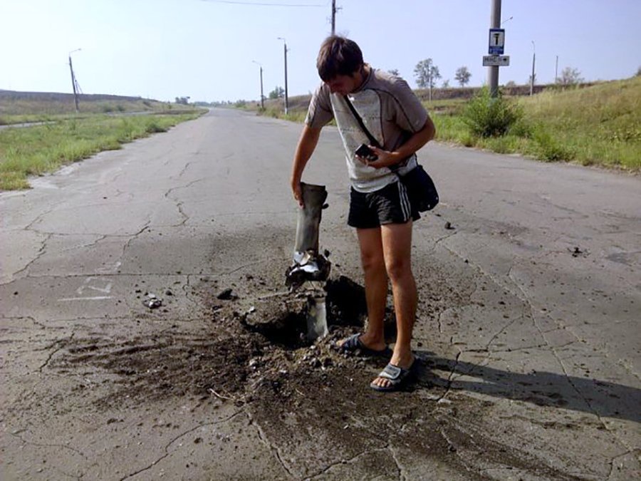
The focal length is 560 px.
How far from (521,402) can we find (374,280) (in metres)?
1.02

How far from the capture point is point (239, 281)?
4809 millimetres

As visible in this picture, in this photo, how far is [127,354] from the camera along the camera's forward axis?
3424mm

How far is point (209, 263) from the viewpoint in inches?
209

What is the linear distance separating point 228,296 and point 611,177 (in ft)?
27.2

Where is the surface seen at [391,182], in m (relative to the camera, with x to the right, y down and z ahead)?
(0.37, -0.30, 2.94)

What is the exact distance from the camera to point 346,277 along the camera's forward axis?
4.35 metres

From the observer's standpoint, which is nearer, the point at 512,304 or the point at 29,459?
the point at 29,459

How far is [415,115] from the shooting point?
2.82 metres

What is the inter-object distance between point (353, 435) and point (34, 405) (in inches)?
64.7

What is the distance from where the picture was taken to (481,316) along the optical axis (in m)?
4.07

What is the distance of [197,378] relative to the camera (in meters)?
3.11

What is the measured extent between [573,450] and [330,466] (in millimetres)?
1072

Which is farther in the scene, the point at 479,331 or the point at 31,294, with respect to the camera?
the point at 31,294

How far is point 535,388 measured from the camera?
3012 millimetres

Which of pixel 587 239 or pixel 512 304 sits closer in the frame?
pixel 512 304

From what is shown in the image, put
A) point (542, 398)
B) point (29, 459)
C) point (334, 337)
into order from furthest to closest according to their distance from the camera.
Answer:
point (334, 337) → point (542, 398) → point (29, 459)

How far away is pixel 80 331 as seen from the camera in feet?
12.4

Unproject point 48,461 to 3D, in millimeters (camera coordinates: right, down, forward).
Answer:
(-1182, 960, 2451)

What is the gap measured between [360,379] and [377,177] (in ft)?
3.63

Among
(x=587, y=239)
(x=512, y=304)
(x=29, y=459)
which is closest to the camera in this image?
(x=29, y=459)

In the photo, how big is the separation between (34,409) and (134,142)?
69.0 feet

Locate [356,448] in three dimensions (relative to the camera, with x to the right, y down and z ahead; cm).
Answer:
(16, 92, 249)
